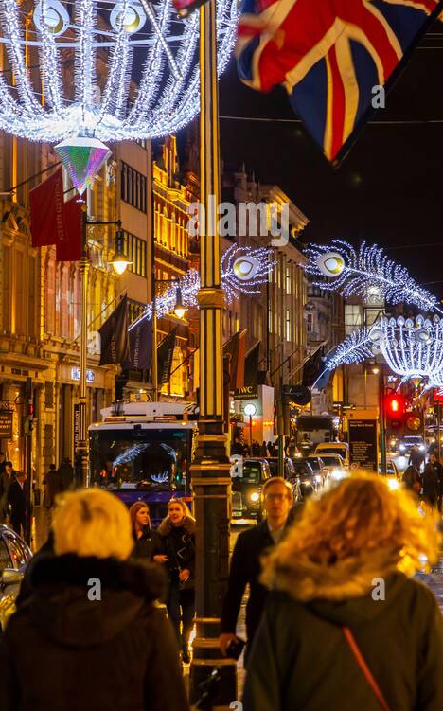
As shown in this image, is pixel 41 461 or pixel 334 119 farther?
pixel 41 461

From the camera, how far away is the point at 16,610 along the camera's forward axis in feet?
18.2

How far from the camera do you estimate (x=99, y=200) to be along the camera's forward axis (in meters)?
70.5

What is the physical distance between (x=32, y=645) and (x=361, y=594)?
1.09 meters

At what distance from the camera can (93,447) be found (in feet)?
109

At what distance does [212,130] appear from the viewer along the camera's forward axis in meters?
15.3

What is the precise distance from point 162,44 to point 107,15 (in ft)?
168

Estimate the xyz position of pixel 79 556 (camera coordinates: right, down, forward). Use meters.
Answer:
(-0.46, 0.65, 5.40)

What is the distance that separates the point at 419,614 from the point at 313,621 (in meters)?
0.31

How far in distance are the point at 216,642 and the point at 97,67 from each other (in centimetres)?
5793

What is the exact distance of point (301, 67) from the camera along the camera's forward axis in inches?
480

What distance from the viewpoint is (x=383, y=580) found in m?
4.97

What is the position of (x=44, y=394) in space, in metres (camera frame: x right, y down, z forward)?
(-7.02, 1.54, 65.94)

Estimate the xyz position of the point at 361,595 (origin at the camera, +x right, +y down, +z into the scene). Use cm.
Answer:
(41, 70, 490)

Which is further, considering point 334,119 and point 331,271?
point 331,271

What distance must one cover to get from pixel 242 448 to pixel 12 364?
9.31m

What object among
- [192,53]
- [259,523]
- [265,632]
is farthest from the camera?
[192,53]

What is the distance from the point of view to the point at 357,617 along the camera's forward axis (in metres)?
4.89

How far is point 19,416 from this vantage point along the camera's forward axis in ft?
201

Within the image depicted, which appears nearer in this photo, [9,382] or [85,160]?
[85,160]

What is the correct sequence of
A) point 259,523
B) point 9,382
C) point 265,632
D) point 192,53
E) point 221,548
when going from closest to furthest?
point 265,632, point 259,523, point 221,548, point 192,53, point 9,382

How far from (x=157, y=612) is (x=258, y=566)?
5264 millimetres

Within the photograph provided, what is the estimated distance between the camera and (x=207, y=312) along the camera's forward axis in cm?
1538
